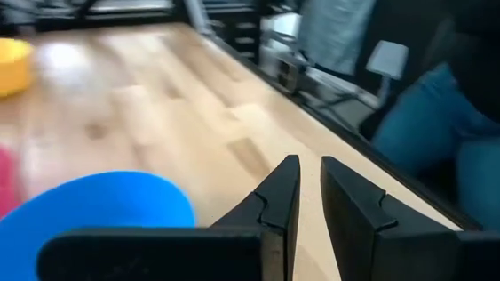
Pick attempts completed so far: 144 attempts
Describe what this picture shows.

A black two-fingered gripper is held over a light wooden tabletop with a round blue object at the lower left, blurry yellow and pink objects at the left edge, and dark equipment and blue fabric in the background.

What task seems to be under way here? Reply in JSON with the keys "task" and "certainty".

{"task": "moving a gripper around colourful objects on a wooden table, perhaps to pick one up or place something", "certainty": "low"}

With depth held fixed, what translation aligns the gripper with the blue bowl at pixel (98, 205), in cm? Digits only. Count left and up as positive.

15.5, -7.9

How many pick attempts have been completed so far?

144 attempts

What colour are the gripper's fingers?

The gripper's fingers are black.

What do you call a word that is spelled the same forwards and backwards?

It is called a palindrome.

